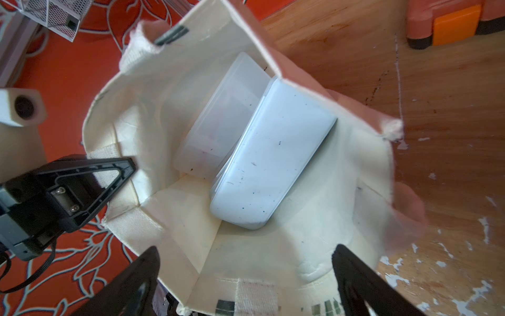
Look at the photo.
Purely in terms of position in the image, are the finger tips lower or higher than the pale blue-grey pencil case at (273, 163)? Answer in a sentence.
In the image, the finger tips appear lower than the pale blue-grey pencil case at (273, 163).
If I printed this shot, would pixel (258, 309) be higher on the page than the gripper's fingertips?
No.
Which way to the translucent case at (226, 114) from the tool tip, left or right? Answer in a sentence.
Horizontally, the translucent case at (226, 114) is offset from the gripper to the left.
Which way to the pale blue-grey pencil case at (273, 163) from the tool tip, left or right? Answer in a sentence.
Horizontally, the pale blue-grey pencil case at (273, 163) is offset from the gripper to the right.
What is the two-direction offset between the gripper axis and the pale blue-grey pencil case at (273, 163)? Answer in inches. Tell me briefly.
Move 1.3 inches right and 0.9 inches down.
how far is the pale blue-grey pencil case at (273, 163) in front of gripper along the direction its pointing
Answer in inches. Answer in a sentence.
The approach depth from the fingertips to the pale blue-grey pencil case at (273, 163) is about 5.3 inches.
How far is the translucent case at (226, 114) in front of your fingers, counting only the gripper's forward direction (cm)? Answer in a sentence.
Moving straight along its axis, the tool tip reaches the level of the translucent case at (226, 114) after 19.5 centimeters.
